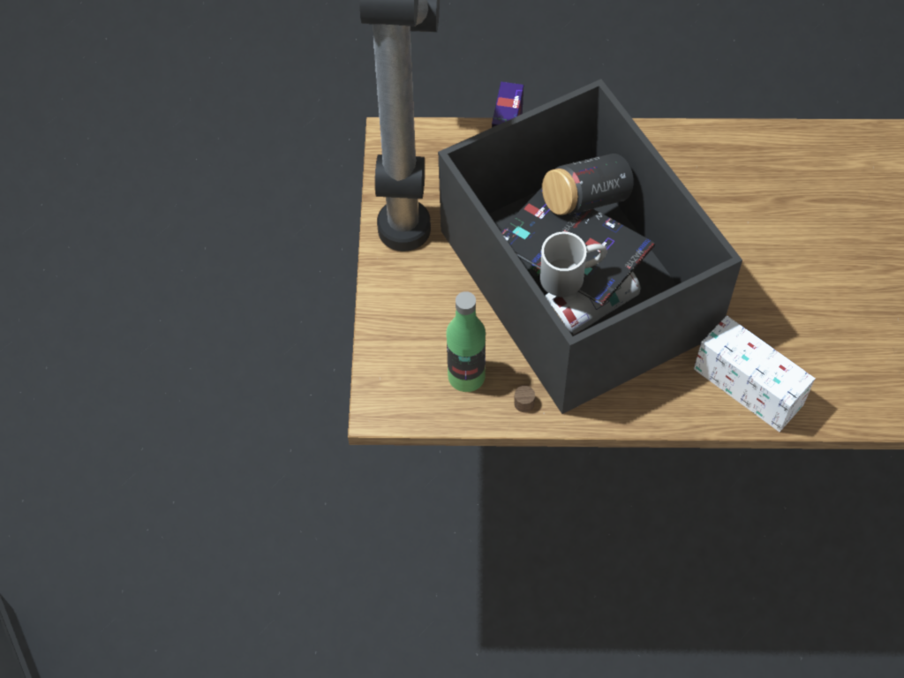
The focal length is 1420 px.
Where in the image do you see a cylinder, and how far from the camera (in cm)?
[524,399], 222.2 cm

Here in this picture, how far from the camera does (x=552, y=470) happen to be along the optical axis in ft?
10.188

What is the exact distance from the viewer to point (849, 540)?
118.70 inches

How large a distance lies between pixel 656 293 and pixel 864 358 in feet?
1.143

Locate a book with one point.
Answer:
[591, 231]

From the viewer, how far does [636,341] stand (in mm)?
2161

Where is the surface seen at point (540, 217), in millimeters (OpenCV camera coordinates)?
(142, -194, 2274)

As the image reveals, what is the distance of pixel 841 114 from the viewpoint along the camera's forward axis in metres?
3.585

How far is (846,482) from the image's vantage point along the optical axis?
3082 mm

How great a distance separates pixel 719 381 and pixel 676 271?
20.6cm

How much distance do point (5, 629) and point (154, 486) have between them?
1.437 ft

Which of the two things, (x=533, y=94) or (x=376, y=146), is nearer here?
(x=376, y=146)

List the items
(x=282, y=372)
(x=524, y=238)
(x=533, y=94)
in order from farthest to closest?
(x=533, y=94)
(x=282, y=372)
(x=524, y=238)

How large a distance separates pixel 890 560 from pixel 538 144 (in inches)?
50.62

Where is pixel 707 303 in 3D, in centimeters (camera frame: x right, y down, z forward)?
(39.2, -5.5, 218.2)

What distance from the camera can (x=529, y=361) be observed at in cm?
227.8

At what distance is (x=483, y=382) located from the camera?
227.1 cm

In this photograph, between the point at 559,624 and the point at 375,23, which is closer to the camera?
the point at 375,23

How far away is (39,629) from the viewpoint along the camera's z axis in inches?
115.84
